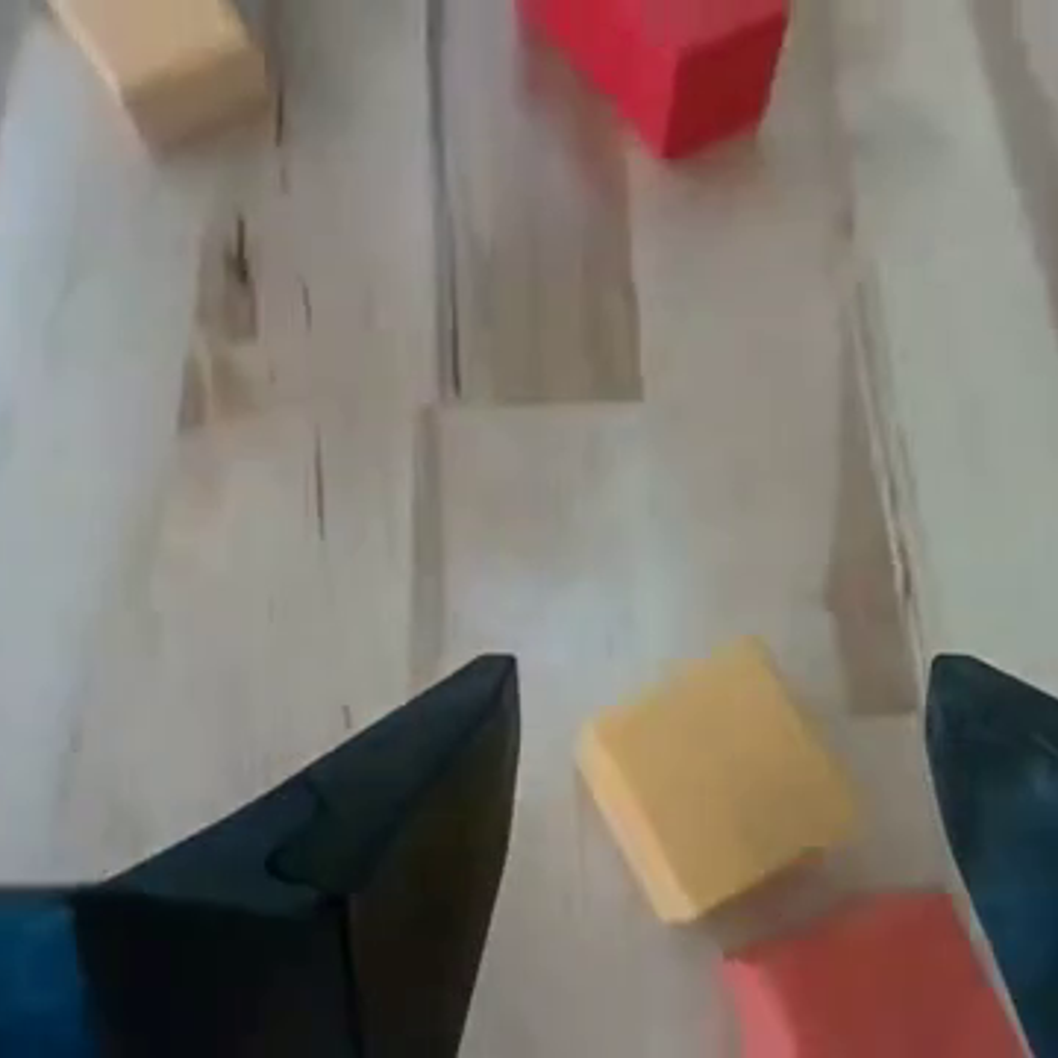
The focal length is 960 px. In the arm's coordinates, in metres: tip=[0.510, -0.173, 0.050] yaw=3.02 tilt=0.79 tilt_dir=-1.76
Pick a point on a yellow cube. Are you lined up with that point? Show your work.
Yellow cube: at (712, 780)
Spot straight below the gripper: (705, 759)
Error right in the image: about 0.000 m
Error up in the image: about -0.003 m
Image right, in the arm's axes = (cos(yaw), sin(yaw)) = (cos(3.02), sin(3.02)) = (-0.993, 0.121)
Image up, in the arm's axes = (-sin(yaw), cos(yaw)) = (-0.121, -0.993)
Move = error right * image right + error up * image up = 0.000 * (-0.993, 0.121) + (-0.003) * (-0.121, -0.993) = (0.000, 0.003) m
Goal = tip + move = (0.510, -0.173) + (0.000, 0.003) = (0.510, -0.170) m
Distance to move = sqrt(0.000^2 + 0.003^2) = 0.003 m
Lined up (within 0.02 m)? 0.003 < 0.02, so yes
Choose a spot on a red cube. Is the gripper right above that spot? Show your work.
Red cube: at (880, 985)
Spot straight below the gripper: (705, 759)
Error right in the image: about 0.020 m
Error up in the image: about -0.030 m
Image right, in the arm's axes = (cos(yaw), sin(yaw)) = (cos(3.02), sin(3.02)) = (-0.993, 0.121)
Image up, in the arm's axes = (-sin(yaw), cos(yaw)) = (-0.121, -0.993)
Move = error right * image right + error up * image up = 0.020 * (-0.993, 0.121) + (-0.030) * (-0.121, -0.993) = (-0.016, 0.032) m
Goal = tip + move = (0.510, -0.173) + (-0.016, 0.032) = (0.494, -0.141) m
Distance to move = sqrt((-0.016)^2 + 0.032^2) = 0.036 m
Lined up (within 0.02 m)? 0.036 >= 0.02, so no
